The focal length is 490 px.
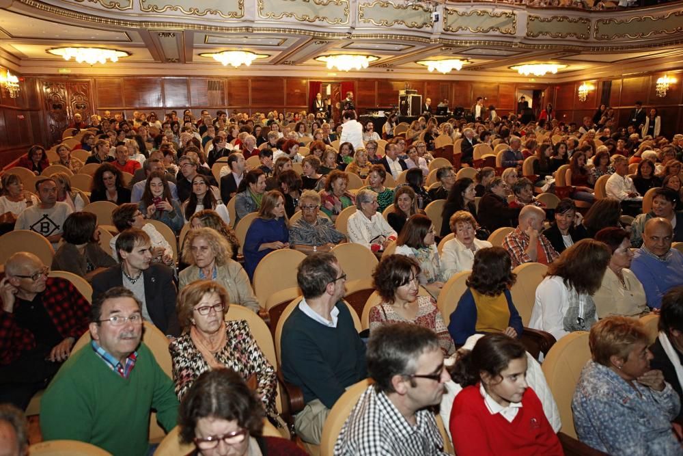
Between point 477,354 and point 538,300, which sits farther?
point 538,300

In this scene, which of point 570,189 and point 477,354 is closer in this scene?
point 477,354

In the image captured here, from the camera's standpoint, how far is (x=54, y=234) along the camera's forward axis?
489cm

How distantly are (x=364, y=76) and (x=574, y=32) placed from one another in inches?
316

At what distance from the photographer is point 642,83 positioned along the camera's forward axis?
53.1ft

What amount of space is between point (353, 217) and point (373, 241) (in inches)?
12.0

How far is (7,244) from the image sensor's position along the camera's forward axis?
4.05 m

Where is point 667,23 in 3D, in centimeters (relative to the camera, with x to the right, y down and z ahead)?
(755, -473, 1139)

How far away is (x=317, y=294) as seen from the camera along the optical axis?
7.80 ft

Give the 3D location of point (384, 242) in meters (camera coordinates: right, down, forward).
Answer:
(0.41, 0.13, 4.60)

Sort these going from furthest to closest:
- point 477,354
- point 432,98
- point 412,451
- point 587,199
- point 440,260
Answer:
point 432,98 → point 587,199 → point 440,260 → point 477,354 → point 412,451

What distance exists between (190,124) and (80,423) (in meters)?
10.4

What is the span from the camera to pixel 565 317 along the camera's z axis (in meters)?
3.04

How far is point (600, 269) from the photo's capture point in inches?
119

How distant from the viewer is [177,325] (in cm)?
299

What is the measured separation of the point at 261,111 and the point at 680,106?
13415mm

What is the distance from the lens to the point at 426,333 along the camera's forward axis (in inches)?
66.8

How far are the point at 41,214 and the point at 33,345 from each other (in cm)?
271

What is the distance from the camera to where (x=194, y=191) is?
4898 millimetres

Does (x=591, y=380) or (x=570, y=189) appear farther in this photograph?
(x=570, y=189)

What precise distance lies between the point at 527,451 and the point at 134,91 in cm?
1700

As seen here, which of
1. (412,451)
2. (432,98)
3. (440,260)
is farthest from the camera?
(432,98)

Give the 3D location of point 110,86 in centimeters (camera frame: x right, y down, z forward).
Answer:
(-746, -457, 1591)
